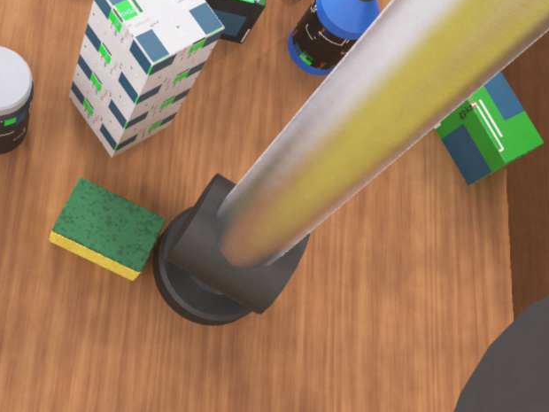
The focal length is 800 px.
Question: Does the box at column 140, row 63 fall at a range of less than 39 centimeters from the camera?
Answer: no

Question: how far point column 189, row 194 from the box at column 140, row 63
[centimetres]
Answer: 20.8 centimeters

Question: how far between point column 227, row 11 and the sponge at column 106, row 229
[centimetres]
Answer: 26.5 centimeters

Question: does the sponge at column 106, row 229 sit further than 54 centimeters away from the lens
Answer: yes

